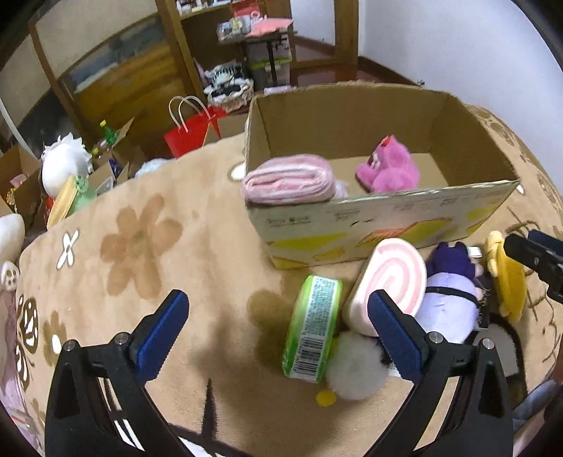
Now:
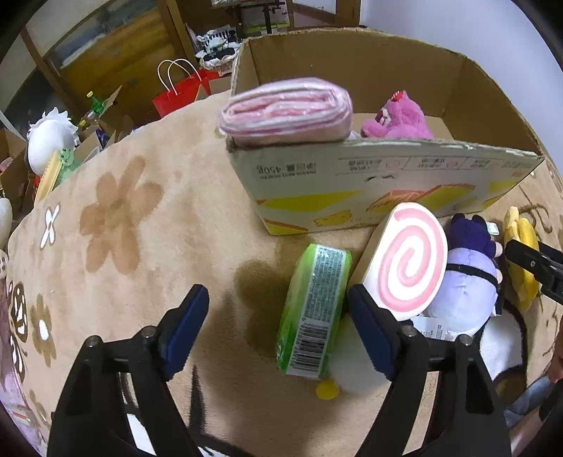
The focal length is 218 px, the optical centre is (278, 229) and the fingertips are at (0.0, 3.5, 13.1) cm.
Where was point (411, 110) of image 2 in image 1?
[398, 154]
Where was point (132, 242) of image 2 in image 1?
[154, 271]
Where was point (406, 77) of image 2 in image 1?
[394, 120]
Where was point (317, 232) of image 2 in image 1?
[317, 266]
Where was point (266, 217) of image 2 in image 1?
[274, 255]
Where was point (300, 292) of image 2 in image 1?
[301, 313]
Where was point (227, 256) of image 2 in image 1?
[240, 286]
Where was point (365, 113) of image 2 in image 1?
[359, 156]
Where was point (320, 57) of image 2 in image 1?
[318, 110]
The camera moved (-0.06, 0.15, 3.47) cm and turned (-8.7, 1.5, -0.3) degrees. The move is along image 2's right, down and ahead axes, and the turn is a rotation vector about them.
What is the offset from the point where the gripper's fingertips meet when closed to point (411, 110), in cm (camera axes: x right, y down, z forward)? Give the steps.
In image 1: (398, 154)
Lens distortion: too large to triangulate
Depth ≈ 15.7 cm
Right of the camera ≈ 12.8 cm
Down from the camera ≈ -11.4 cm
From the fingertips = (right, down, depth) − fingertips = (12.8, -11.4, 15.7) − (0.0, 3.5, 13.1) = (12.8, -14.9, 2.6) cm
If I closed now, would that point be between the fingertips? no
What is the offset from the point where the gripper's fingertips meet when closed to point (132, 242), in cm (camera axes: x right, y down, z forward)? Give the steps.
In image 1: (154, 271)
Lens distortion: too large to triangulate
Depth ≈ 19.0 cm
Right of the camera ≈ -15.3 cm
Down from the camera ≈ 1.3 cm
From the fingertips = (right, down, depth) − fingertips = (-15.3, 1.3, 19.0) − (0.0, 3.5, 13.1) = (-15.3, -2.2, 5.9) cm
If I closed now, would that point be between the fingertips? no
